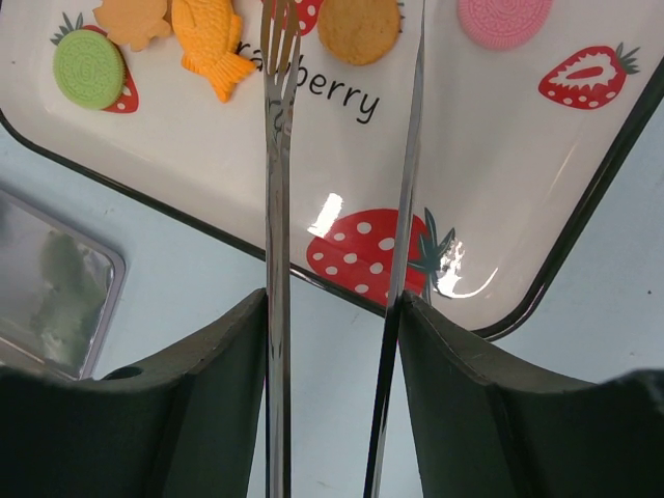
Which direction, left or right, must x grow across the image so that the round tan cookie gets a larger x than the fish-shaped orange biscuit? Right
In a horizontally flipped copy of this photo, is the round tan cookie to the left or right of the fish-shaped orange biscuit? Left
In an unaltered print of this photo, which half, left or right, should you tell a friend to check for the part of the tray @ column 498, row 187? Right
